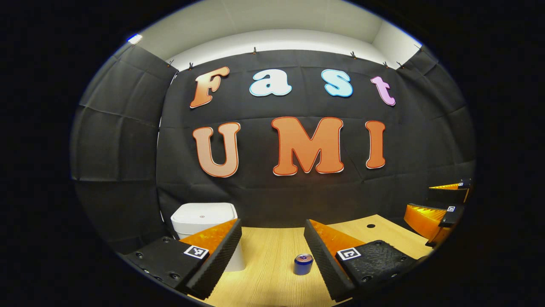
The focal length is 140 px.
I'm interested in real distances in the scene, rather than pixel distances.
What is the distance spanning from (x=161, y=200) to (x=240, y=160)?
722 mm

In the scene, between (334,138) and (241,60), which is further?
(241,60)

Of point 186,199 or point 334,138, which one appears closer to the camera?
point 334,138

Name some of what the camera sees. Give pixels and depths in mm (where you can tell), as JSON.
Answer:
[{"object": "blue pop can", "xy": [303, 263]}, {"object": "light wooden table", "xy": [272, 247], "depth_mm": 585}, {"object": "white garbage bin", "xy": [205, 217], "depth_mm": 352}]

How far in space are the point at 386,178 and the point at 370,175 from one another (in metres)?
0.182

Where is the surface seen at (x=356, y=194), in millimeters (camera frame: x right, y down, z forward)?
(515, 266, 698)

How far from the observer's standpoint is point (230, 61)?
0.837m

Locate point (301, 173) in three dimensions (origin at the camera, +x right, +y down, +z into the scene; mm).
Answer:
(152, 106, 706)

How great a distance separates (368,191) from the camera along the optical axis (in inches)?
27.20

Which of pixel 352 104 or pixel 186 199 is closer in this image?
pixel 352 104

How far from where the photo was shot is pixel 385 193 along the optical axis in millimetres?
688

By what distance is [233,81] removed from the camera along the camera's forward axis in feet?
2.636

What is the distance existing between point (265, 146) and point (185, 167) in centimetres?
57.3

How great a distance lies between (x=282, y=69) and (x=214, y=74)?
0.548m

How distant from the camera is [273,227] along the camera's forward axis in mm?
791

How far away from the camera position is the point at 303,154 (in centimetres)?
68.9

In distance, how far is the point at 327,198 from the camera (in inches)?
28.13

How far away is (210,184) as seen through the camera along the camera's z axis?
2.591 feet
